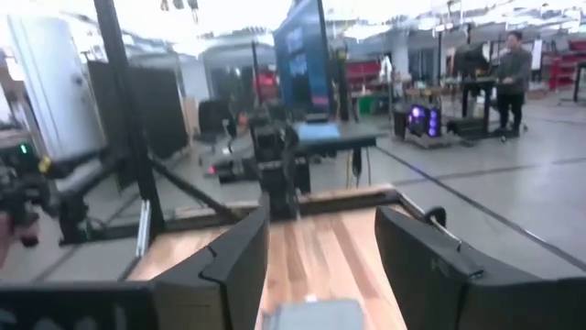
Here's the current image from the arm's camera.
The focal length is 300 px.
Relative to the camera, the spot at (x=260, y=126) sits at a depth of 28.2 in.
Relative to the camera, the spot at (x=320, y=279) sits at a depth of 24.0 in.
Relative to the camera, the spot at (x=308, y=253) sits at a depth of 27.7 in.
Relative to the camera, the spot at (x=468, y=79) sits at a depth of 173.9 in.
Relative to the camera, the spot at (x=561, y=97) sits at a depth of 206.0 in.
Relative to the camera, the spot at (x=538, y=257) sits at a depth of 76.5 in.
